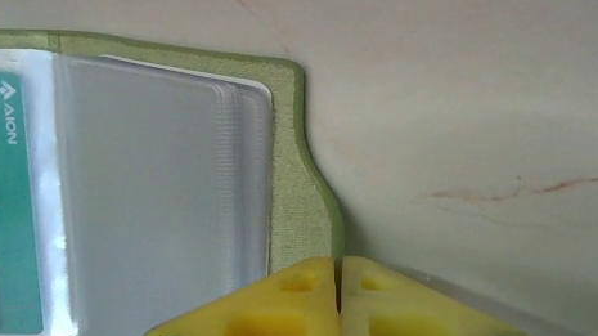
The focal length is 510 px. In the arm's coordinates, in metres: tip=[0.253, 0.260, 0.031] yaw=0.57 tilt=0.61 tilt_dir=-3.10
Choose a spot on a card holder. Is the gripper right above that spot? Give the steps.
Card holder: pixel (293, 131)
Where the gripper would land: (384, 244)
Offset right in the picture ≈ -0.022 m
Offset up in the picture ≈ 0.023 m
Picture right, in the arm's axes = (cos(yaw), sin(yaw)) = (cos(0.57), sin(0.57)) = (0.842, 0.540)
Picture up, in the arm's axes = (-sin(yaw), cos(yaw)) = (-0.540, 0.842)
Move = offset right * picture right + offset up * picture up = -0.022 * (0.842, 0.540) + 0.023 * (-0.540, 0.842) = (-0.031, 0.007) m
New position = tip + move = (0.253, 0.260) + (-0.031, 0.007) = (0.222, 0.267) m
Distance to move = sqrt((-0.031)^2 + 0.007^2) = 0.032 m
Lined up (within 0.02 m)? 0.032 >= 0.02, so no
